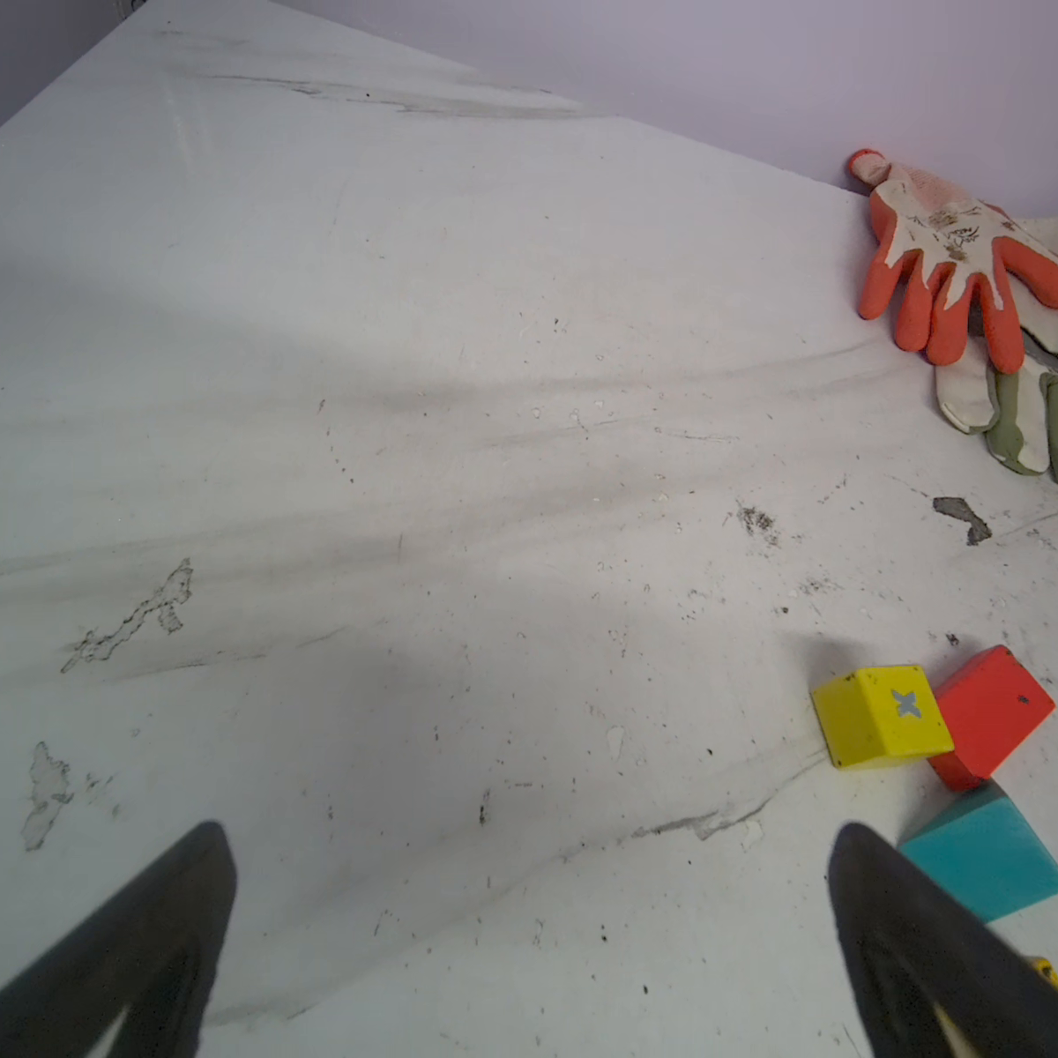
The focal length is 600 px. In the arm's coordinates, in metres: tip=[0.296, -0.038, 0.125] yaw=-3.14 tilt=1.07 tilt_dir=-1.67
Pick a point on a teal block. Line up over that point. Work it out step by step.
Teal block: pixel (983, 860)
Where the gripper would land: (462, 910)
Error right in the picture ≈ 0.176 m
Error up in the picture ≈ 0.013 m
Picture right, in the arm's axes = (cos(yaw), sin(yaw)) = (cos(-3.14), sin(-3.14)) = (-1.000, -0.002)
Picture up, in the arm's axes = (-sin(yaw), cos(yaw)) = (0.002, -1.000)
Move = error right × picture right + error up × picture up = 0.176 × (-1.000, -0.002) + 0.013 × (0.002, -1.000) = (-0.176, -0.013) m
New position = tip + move = (0.296, -0.038) + (-0.176, -0.013) = (0.120, -0.051) m
Distance to move = √((-0.176)² + (-0.013)²) = 0.176 m
Lined up already (within 0.02 m)? 0.176 ≥ 0.02, so no
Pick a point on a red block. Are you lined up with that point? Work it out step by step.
Red block: pixel (994, 711)
Where the gripper would land: (462, 910)
Error right in the picture ≈ 0.207 m
Error up in the picture ≈ 0.063 m
Picture right, in the arm's axes = (cos(yaw), sin(yaw)) = (cos(-3.14), sin(-3.14)) = (-1.000, -0.002)
Picture up, in the arm's axes = (-sin(yaw), cos(yaw)) = (0.002, -1.000)
Move = error right × picture right + error up × picture up = 0.207 × (-1.000, -0.002) + 0.063 × (0.002, -1.000) = (-0.207, -0.063) m
New position = tip + move = (0.296, -0.038) + (-0.207, -0.063) = (0.089, -0.101) m
Distance to move = √((-0.207)² + (-0.063)²) = 0.216 m
Lined up (within 0.02 m)? 0.216 ≥ 0.02, so no
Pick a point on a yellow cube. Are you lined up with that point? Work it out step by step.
Yellow cube: pixel (880, 715)
Where the gripper would land: (462, 910)
Error right in the picture ≈ 0.140 m
Error up in the picture ≈ 0.054 m
Picture right, in the arm's axes = (cos(yaw), sin(yaw)) = (cos(-3.14), sin(-3.14)) = (-1.000, -0.002)
Picture up, in the arm's axes = (-sin(yaw), cos(yaw)) = (0.002, -1.000)
Move = error right × picture right + error up × picture up = 0.140 × (-1.000, -0.002) + 0.054 × (0.002, -1.000) = (-0.140, -0.054) m
New position = tip + move = (0.296, -0.038) + (-0.140, -0.054) = (0.156, -0.092) m
Distance to move = √((-0.140)² + (-0.054)²) = 0.150 m
Lined up (within 0.02 m)? 0.150 ≥ 0.02, so no
